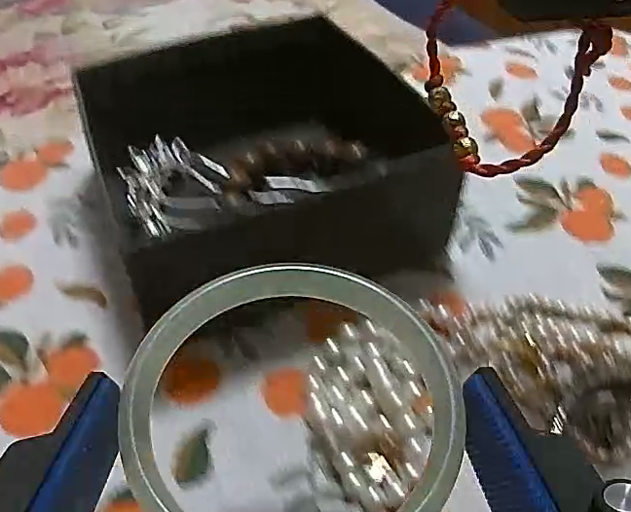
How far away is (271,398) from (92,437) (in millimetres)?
107

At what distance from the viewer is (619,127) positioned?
0.324m

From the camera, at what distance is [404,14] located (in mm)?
1120

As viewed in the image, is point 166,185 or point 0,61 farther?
point 0,61

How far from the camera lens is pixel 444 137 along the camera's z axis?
22.2cm

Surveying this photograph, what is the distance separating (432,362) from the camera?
124 millimetres

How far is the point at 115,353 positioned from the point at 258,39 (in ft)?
0.537

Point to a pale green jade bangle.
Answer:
(148, 440)

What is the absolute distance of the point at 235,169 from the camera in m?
0.262

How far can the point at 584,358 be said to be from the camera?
0.209 meters

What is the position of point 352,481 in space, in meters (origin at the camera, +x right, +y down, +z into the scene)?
(0.012, 0.070, 0.177)

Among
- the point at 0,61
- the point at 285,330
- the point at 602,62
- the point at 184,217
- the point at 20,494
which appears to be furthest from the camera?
the point at 0,61

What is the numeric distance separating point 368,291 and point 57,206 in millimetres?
192

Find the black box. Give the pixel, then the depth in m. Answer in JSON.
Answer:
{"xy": [294, 236], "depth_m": 0.198}

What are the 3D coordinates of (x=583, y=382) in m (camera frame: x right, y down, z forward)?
(0.099, 0.047, 0.202)

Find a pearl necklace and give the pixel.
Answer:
(547, 333)

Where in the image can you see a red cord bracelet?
(538, 138)

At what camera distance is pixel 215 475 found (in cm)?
18.0

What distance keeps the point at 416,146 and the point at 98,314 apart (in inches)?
5.67

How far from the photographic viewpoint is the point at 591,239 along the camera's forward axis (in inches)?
10.10

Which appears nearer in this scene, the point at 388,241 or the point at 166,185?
the point at 388,241
